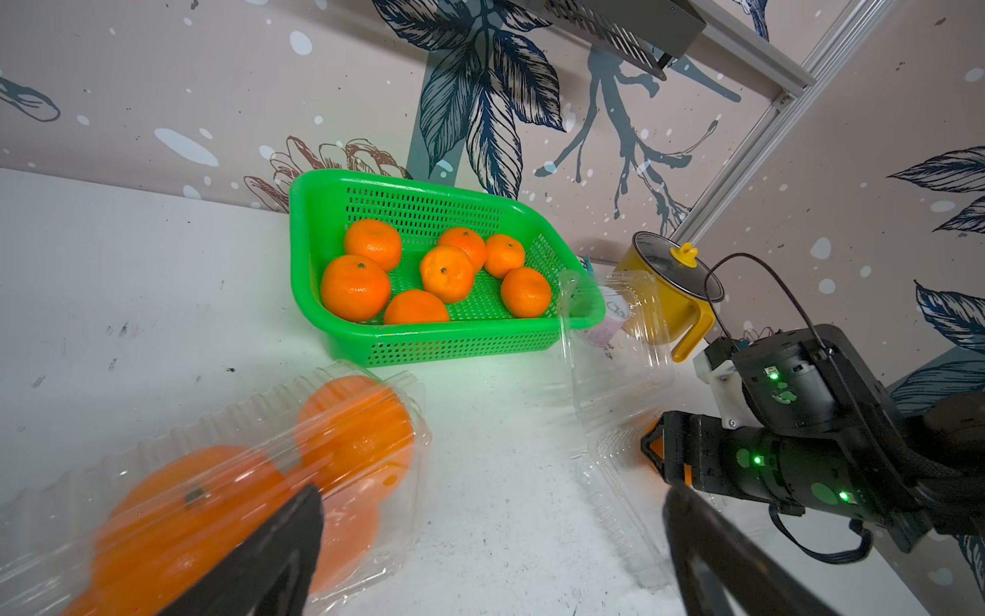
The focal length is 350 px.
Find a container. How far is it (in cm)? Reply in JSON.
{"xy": [624, 375], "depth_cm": 53.6}
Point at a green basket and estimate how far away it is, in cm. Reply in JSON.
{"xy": [336, 197], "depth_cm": 45.5}
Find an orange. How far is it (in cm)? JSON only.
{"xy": [374, 242], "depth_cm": 44.3}
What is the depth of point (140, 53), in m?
0.38
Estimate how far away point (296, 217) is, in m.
0.36
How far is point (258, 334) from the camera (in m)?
0.36
